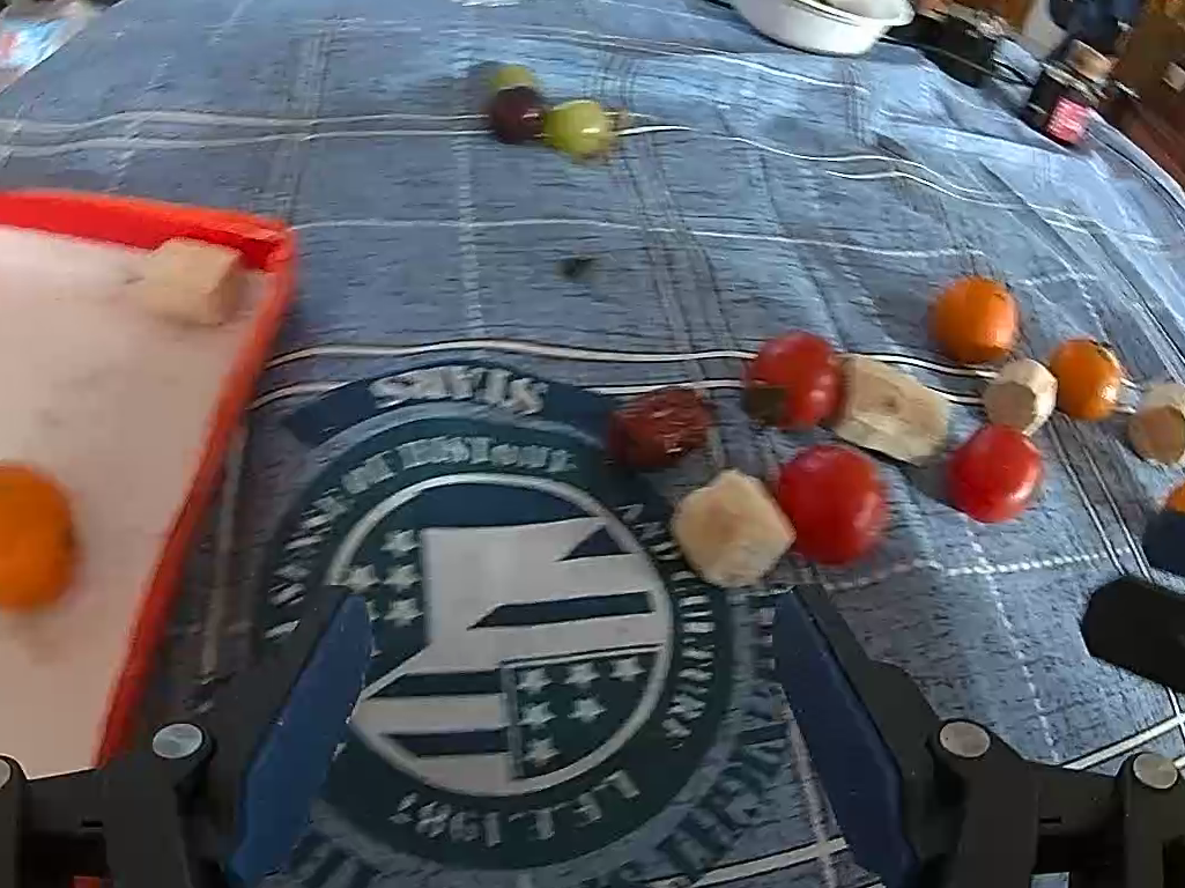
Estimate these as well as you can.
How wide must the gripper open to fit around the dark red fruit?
0.021 m

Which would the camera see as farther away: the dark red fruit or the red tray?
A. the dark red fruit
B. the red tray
A. the dark red fruit

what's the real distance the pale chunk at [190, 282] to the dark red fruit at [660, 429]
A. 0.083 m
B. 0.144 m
B. 0.144 m

